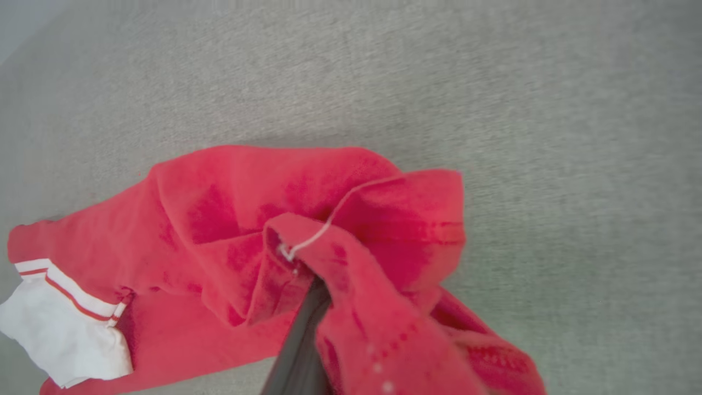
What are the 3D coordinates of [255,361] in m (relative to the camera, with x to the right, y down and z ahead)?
(-0.057, 0.098, 0.158)

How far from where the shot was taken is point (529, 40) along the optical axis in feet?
0.432

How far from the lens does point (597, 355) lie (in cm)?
11.5

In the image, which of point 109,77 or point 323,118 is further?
point 109,77

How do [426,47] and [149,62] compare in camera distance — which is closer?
[426,47]

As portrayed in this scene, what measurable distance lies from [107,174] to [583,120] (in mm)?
317

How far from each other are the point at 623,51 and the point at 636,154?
1.90 inches

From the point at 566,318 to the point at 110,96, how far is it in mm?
345

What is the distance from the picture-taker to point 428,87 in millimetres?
143

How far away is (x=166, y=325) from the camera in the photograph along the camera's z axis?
18.5 centimetres

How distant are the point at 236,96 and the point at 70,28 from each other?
0.845 ft

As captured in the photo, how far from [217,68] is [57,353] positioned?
0.254 m

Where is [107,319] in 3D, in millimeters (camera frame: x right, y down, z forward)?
(-173, 89, 186)

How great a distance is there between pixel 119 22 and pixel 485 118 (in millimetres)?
312

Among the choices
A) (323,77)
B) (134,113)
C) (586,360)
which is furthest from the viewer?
(134,113)

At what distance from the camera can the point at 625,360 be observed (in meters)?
0.111

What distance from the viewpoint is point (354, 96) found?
6.06 inches

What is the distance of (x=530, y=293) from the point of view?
125 millimetres

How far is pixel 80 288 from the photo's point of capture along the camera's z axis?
188 mm

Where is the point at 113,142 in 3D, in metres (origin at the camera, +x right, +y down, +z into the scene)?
(-0.192, -0.041, 0.214)

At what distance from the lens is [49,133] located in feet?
0.836

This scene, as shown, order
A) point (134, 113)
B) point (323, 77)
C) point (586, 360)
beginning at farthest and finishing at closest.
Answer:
point (134, 113) > point (323, 77) > point (586, 360)

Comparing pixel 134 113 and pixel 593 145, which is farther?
pixel 134 113
